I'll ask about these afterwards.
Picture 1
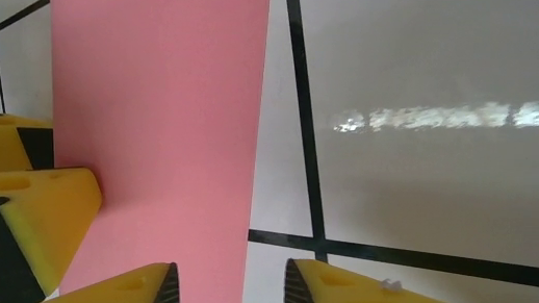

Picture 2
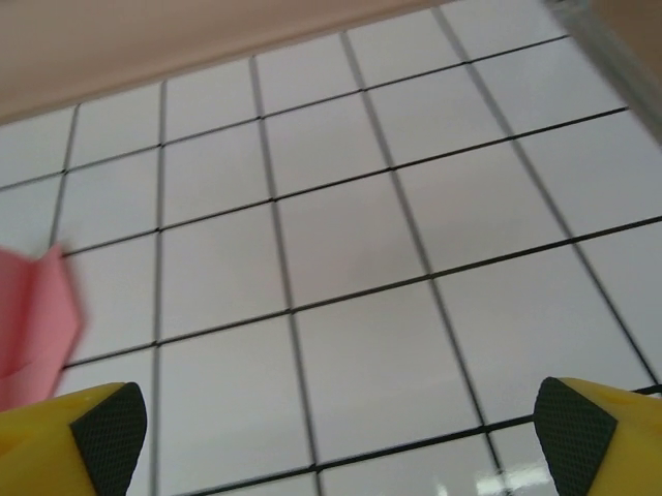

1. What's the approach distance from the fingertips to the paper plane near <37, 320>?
189 millimetres
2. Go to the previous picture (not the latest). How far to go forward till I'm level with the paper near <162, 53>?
65 millimetres
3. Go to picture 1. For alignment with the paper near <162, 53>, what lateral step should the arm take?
22 millimetres left
